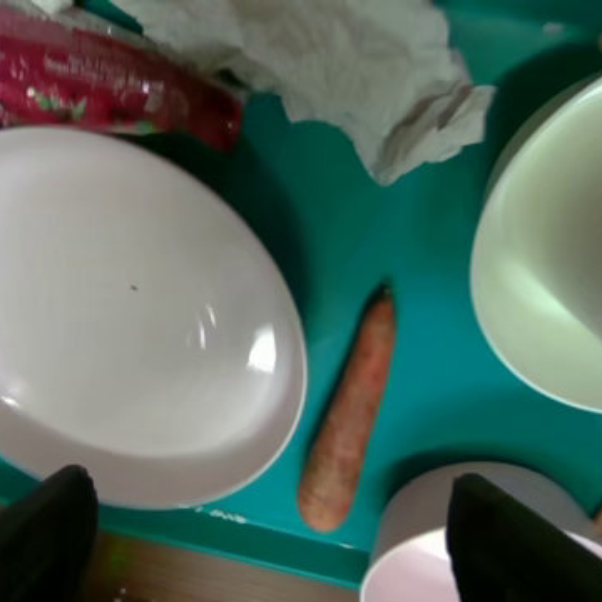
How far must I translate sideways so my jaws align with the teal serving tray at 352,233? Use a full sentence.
The side offset from the fingertips to the teal serving tray works out to 0.031 meters to the right.
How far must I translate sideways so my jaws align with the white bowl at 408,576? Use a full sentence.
The side offset from the fingertips to the white bowl at 408,576 works out to 0.072 meters to the right.
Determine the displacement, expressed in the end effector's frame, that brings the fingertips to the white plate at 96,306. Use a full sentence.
In gripper coordinates, the offset from the fingertips to the white plate at 96,306 is 0.080 meters to the left, 0.038 meters down and 0.149 meters forward.
